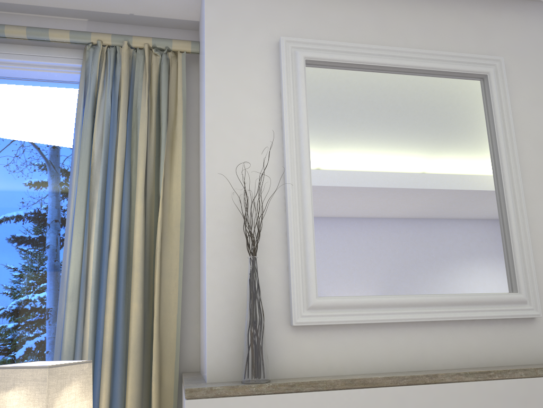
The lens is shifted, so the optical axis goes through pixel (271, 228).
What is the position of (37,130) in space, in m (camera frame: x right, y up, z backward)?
(-0.91, 0.38, -1.82)

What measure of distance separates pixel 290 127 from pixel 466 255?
2.34 feet

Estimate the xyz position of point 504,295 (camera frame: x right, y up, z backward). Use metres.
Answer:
(0.75, -0.21, -1.51)

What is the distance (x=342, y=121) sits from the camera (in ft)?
5.12

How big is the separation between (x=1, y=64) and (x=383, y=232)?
1546mm

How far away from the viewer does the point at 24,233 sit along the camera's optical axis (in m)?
1.74

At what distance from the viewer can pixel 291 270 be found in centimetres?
140

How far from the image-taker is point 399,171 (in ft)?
5.12

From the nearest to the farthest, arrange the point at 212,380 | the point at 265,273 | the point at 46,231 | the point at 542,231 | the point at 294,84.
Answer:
1. the point at 212,380
2. the point at 265,273
3. the point at 294,84
4. the point at 542,231
5. the point at 46,231

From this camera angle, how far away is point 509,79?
1.75 metres

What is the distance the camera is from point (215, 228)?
1.41 metres

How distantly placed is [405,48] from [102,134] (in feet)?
3.70

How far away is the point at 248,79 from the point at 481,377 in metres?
1.16

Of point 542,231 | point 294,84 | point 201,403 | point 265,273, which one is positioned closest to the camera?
point 201,403

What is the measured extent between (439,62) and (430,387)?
1098 millimetres

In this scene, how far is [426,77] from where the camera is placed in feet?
5.45

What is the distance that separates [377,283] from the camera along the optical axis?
146 centimetres

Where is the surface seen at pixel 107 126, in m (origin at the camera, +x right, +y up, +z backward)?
(-0.60, 0.38, -1.72)

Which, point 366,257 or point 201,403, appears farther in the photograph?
point 366,257

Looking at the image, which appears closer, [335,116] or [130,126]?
[335,116]

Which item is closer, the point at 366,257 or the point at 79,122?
the point at 366,257

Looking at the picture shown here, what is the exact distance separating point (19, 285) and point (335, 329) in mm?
1143

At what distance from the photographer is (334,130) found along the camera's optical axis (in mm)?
1545
